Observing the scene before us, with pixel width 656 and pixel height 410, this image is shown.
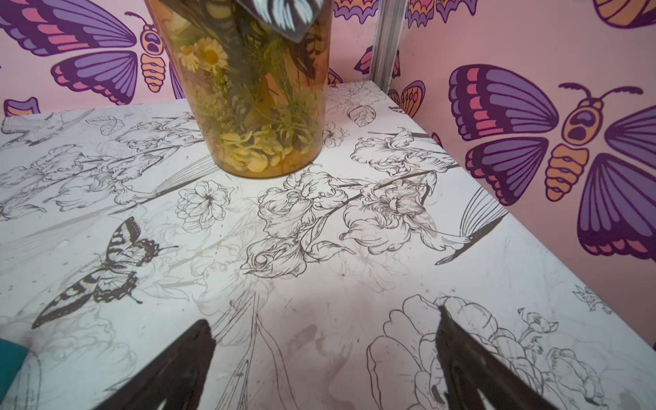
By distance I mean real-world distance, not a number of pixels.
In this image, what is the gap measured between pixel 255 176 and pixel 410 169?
181 millimetres

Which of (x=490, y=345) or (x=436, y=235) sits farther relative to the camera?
(x=436, y=235)

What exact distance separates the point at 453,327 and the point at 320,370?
0.094m

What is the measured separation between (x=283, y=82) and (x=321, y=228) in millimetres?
127

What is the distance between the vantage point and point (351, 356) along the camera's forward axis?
148 mm

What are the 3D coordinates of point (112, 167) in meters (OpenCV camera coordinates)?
(-0.245, -0.036, 0.268)

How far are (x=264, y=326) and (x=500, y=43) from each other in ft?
1.182

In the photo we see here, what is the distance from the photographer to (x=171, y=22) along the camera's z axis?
0.175 metres

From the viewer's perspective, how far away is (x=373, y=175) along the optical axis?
0.267 metres

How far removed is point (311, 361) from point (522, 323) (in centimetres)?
15.1

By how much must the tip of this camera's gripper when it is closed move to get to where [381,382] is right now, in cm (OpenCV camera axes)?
(3.5, 5.2, 4.5)

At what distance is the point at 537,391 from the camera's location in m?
0.138

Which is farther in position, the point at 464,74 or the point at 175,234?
the point at 464,74

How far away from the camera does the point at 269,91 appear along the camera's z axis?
0.203 metres

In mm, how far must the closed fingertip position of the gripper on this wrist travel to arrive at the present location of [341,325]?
73

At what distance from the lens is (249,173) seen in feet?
0.836

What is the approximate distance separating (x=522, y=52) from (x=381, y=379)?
0.317 meters

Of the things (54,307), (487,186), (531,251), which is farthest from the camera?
(487,186)

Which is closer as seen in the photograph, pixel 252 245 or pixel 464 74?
pixel 252 245

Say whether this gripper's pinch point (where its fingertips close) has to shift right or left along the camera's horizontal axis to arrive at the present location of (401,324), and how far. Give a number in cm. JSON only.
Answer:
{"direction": "right", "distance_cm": 5.5}

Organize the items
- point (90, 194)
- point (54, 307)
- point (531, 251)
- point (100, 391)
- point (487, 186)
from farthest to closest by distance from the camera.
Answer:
point (487, 186), point (90, 194), point (531, 251), point (54, 307), point (100, 391)

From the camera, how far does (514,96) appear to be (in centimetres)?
25.6

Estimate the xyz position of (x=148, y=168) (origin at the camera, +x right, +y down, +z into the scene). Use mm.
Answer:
(-203, -35, 268)

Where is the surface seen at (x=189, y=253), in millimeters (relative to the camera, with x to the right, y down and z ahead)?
(-113, 42, 195)

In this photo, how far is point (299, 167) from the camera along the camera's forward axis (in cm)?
26.8

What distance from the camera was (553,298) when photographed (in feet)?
0.575

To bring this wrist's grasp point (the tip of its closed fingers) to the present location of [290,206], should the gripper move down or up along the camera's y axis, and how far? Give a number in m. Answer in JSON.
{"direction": "up", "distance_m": 0.045}
